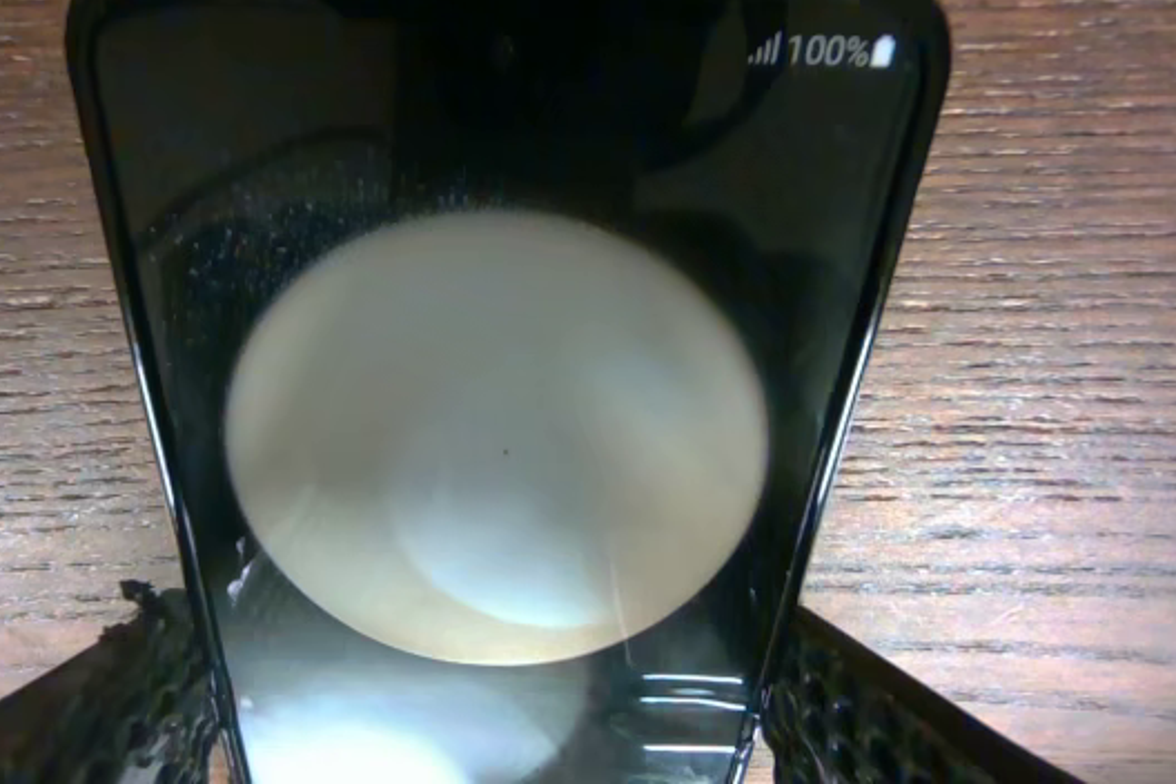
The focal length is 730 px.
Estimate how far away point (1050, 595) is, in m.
0.093
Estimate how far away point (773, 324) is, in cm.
6.8
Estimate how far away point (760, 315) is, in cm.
6.8
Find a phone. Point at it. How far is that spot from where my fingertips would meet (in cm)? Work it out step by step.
Where the fingertips would meet: pixel (497, 640), depth ≈ 9.5 cm
Phone: pixel (337, 123), depth ≈ 6.0 cm
Ahead = object depth − fingertip depth = 6.0 − 9.5 = -3.5 cm
Right of the fingertips ≈ -1.3 cm
Down from the fingertips ≈ -5.6 cm
Total distance = √(ahead² + right² + down²) = √((-3.5)² + (-1.3)² + (-5.6)²) = 6.7 cm
